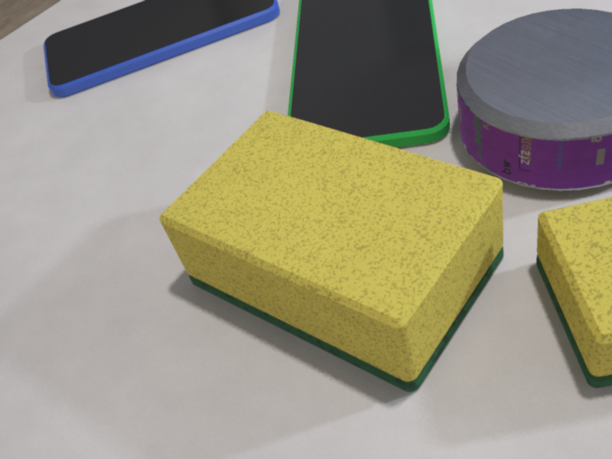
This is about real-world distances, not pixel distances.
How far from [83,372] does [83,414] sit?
0.019 metres

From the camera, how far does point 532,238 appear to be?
0.887ft

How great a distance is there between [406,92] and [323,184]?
102 millimetres

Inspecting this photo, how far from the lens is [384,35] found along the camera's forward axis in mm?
371

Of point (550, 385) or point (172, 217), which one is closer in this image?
point (550, 385)

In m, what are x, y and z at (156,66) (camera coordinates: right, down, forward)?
(-0.088, -0.095, 0.414)

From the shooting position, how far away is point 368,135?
0.319 metres

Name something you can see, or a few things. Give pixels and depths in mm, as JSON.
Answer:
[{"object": "phone", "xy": [144, 38], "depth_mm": 423}]

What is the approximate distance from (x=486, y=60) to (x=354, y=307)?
0.136 meters

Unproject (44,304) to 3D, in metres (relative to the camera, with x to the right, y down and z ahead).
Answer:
(-0.112, 0.032, 0.302)

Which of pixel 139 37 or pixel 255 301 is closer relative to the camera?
pixel 255 301

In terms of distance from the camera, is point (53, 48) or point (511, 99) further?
point (53, 48)

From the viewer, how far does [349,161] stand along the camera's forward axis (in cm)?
26.1

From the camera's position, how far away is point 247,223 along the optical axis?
0.250m

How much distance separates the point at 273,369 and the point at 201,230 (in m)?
0.056

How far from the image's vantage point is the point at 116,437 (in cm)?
24.9

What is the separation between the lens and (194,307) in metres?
0.283

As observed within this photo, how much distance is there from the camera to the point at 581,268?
0.730 ft
